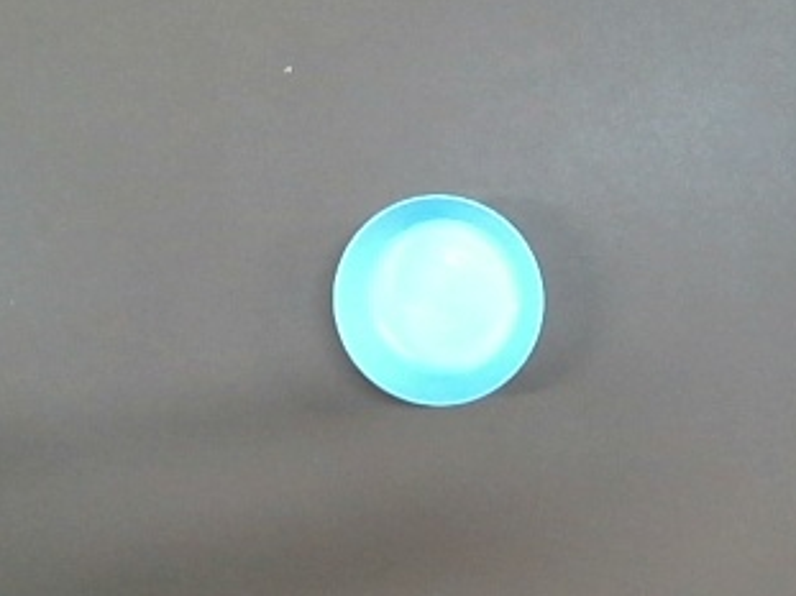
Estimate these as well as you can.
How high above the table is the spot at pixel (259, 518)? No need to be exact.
0 inches
